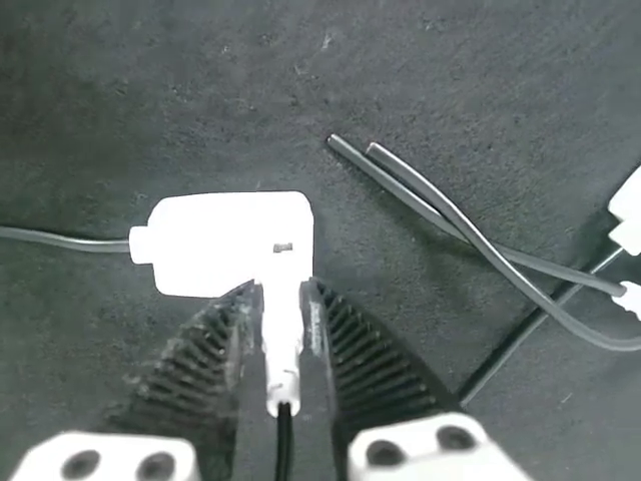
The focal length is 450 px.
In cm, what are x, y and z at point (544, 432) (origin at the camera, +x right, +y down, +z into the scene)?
(10.9, 9.4, 21.7)

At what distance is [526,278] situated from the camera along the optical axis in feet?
0.574

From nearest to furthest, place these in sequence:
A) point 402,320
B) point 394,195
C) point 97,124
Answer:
point 97,124, point 394,195, point 402,320

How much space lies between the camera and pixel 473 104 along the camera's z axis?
15.2 cm

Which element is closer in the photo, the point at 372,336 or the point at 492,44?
the point at 372,336

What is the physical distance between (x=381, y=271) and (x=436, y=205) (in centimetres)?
3.2

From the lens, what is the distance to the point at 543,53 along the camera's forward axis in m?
0.148

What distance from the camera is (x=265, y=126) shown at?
147 millimetres

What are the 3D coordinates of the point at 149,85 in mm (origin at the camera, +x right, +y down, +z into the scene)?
(-50, -45, 138)

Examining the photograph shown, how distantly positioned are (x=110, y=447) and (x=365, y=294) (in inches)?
4.55

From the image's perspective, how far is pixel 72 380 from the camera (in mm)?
176

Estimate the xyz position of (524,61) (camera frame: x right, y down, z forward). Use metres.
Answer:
(0.068, -0.056, 0.148)

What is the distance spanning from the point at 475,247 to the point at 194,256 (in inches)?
3.86

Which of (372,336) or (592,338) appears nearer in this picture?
(372,336)

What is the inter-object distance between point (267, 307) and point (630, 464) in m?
0.232

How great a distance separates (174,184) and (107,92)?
34 mm

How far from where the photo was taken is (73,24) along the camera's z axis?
130 millimetres

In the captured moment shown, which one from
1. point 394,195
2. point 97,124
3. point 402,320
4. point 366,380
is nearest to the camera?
point 366,380

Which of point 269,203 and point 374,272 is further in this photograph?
point 374,272

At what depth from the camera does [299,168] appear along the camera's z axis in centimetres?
15.3

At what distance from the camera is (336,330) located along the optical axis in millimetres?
111

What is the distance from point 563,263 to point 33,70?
19.6 centimetres

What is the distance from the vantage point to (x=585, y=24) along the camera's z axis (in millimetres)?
146
